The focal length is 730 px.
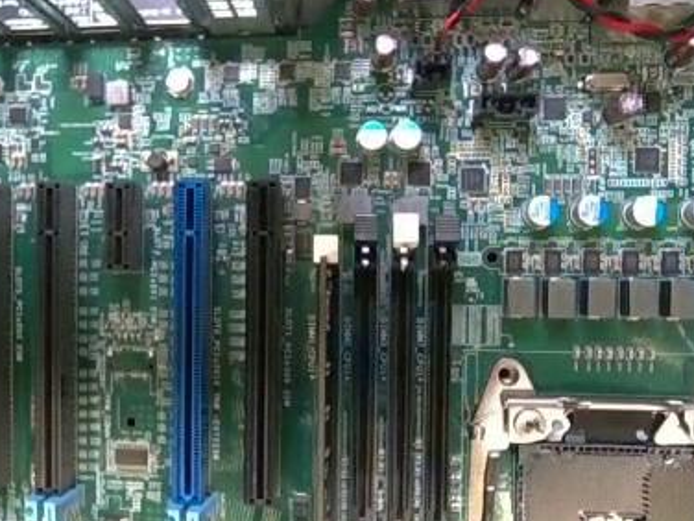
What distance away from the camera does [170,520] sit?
194 mm

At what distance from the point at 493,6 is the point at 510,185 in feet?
0.160

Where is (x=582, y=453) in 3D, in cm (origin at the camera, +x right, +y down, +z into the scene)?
(6.3, 5.3, 20.3)

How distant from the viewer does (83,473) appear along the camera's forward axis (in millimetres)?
207

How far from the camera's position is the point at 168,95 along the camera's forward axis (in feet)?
0.688

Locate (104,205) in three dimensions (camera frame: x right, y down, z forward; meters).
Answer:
(-0.070, -0.016, 0.205)

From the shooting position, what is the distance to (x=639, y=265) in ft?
0.676

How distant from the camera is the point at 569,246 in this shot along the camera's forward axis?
0.680 ft

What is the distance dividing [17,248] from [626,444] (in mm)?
182

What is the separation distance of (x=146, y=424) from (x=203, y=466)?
0.073ft

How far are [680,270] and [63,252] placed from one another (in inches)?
6.76

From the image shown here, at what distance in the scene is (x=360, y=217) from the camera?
0.189 m

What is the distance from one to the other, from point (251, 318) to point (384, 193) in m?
0.051

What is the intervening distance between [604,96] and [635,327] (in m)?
0.063

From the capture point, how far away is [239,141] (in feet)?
0.686

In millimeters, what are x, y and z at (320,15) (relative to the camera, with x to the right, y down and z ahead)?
(-8, -70, 211)

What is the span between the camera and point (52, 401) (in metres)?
0.197

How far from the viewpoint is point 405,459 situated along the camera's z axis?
0.204 metres
